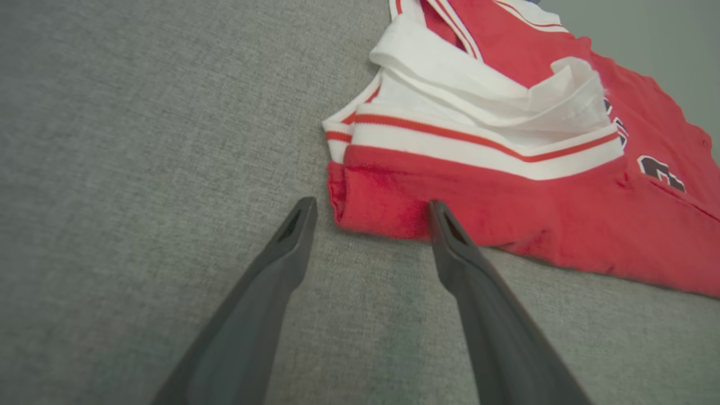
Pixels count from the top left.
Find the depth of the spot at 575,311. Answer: around 124 mm
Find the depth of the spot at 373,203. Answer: around 100 mm
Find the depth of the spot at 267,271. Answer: around 70 mm
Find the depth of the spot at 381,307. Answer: around 95 mm
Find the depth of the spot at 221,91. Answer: around 102 mm
